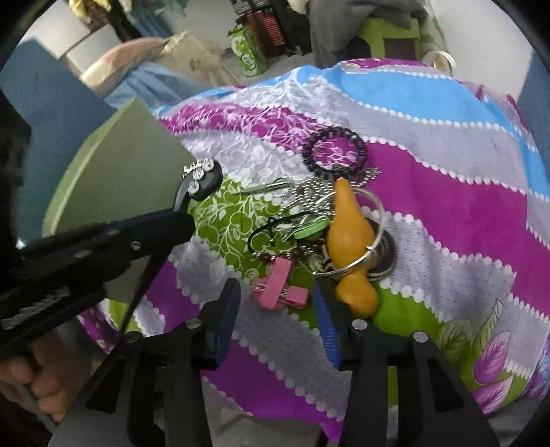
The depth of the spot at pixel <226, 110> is 205 millimetres.
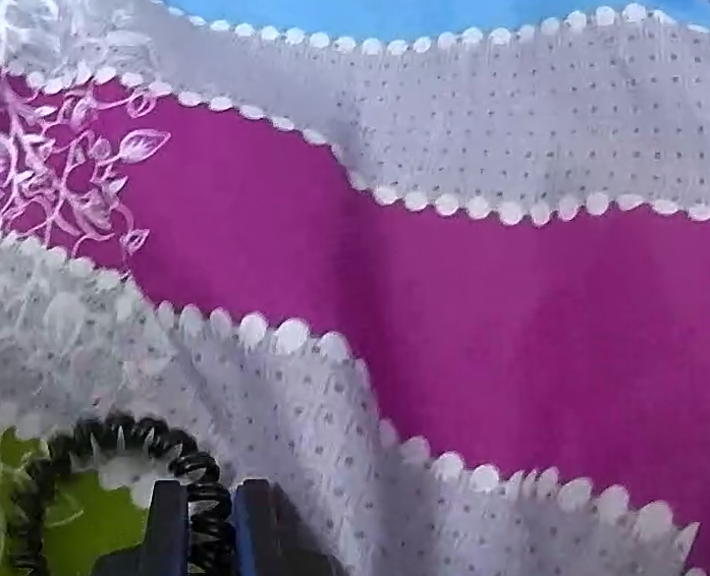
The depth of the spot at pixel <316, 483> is 119 millimetres.
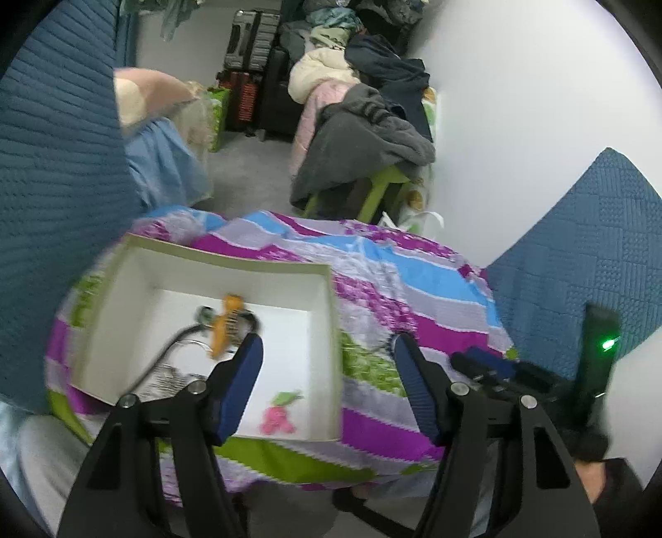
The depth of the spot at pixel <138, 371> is 231 millimetres.
